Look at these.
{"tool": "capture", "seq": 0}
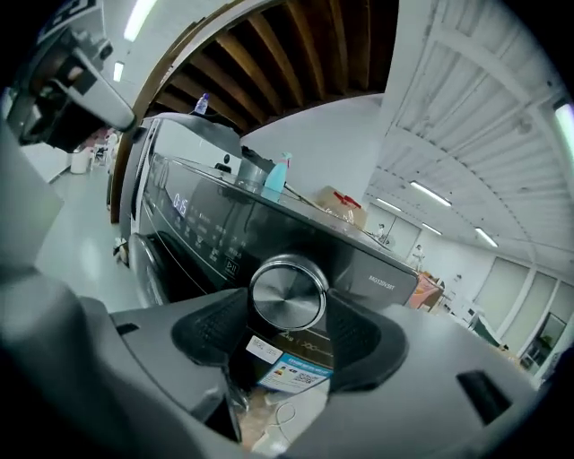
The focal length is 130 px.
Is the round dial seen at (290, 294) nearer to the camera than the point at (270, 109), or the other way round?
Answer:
the round dial seen at (290, 294)
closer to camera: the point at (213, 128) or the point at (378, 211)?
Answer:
the point at (213, 128)
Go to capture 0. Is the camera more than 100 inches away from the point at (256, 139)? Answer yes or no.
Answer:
no
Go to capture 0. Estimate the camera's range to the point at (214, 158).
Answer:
23.2 inches
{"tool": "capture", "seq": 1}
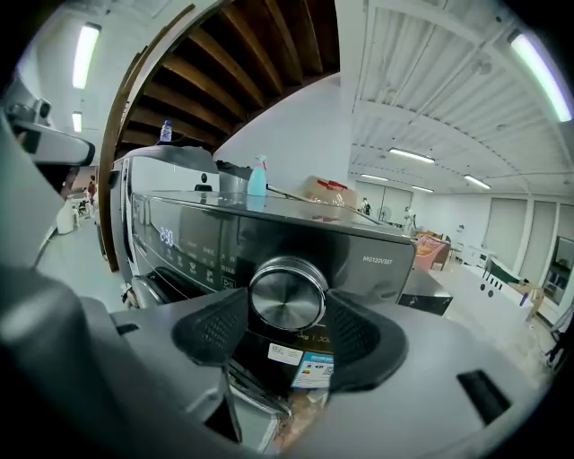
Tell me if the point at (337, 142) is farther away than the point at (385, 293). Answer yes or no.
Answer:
yes
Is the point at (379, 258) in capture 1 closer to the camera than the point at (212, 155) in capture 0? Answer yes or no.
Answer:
yes
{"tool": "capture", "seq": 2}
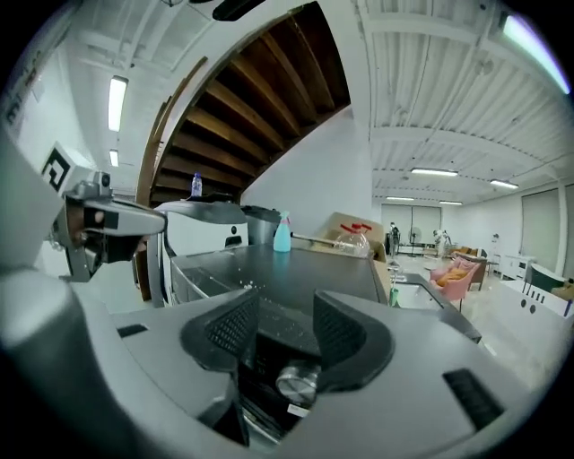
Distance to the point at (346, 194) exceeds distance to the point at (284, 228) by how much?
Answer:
35.5 inches
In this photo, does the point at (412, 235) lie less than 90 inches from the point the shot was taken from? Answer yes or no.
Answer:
no
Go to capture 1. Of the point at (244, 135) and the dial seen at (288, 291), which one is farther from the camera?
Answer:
the point at (244, 135)
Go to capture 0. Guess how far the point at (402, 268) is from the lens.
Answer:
3.5 inches
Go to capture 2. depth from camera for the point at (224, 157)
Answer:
54.7 inches
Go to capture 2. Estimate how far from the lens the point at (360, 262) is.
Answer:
19.4 inches
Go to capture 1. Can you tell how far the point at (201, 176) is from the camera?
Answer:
24.7 inches
